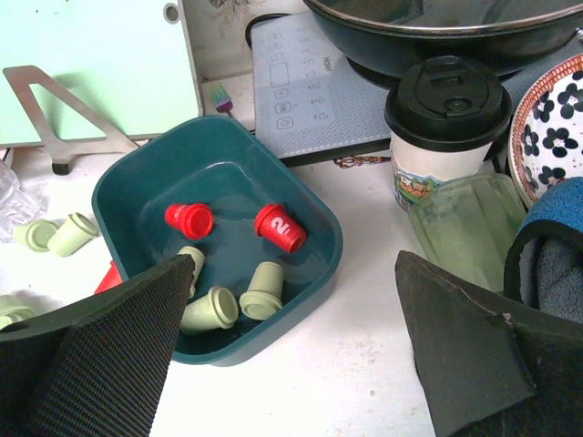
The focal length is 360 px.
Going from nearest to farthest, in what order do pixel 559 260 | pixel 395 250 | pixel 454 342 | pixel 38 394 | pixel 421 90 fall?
pixel 38 394, pixel 454 342, pixel 559 260, pixel 421 90, pixel 395 250

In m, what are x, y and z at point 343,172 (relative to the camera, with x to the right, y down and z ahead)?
(0.054, -0.052, 0.390)

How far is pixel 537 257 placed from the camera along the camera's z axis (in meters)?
0.211

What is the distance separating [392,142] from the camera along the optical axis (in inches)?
11.68

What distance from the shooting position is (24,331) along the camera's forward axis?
7.1 cm

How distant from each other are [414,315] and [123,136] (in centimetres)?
39.3

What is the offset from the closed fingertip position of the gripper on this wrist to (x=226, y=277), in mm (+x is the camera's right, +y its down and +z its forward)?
(-58, 35, 188)

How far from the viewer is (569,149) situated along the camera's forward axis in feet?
0.991

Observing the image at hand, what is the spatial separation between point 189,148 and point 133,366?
331 millimetres

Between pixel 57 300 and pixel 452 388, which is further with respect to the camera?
pixel 57 300

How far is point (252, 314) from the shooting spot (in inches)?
11.69

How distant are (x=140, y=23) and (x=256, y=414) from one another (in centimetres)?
37.4

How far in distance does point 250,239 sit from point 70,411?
0.286 metres

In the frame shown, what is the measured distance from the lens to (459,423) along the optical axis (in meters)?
0.093

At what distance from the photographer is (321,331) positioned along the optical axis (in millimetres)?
296

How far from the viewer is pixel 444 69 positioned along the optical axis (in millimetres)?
268

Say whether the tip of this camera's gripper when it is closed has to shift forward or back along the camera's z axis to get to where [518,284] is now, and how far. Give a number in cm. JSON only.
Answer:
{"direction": "forward", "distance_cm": 5.8}

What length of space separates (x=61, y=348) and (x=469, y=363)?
91 mm

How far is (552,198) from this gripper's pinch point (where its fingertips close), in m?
0.162

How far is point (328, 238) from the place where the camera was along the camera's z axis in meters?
0.301

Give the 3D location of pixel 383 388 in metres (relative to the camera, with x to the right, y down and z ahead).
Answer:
(0.067, 0.124, 0.264)

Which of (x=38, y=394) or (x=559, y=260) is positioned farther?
(x=559, y=260)

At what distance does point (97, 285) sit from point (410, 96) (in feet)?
1.116

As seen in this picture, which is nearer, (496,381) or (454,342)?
(496,381)

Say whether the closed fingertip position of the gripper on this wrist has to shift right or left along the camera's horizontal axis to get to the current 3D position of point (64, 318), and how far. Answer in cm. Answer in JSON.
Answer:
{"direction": "left", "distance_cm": 4.8}

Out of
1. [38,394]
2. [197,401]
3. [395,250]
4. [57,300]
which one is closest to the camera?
[38,394]

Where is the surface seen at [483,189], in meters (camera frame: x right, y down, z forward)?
(0.133, -0.022, 0.251)
